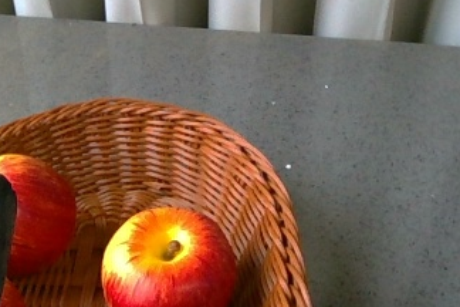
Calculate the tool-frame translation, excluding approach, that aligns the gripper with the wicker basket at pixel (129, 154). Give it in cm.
Left 5.3cm, then down 19.9cm.
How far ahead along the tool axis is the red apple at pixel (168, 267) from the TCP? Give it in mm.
124mm.
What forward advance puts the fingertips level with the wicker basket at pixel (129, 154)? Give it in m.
0.270m.
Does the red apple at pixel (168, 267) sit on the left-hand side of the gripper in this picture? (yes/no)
Yes.
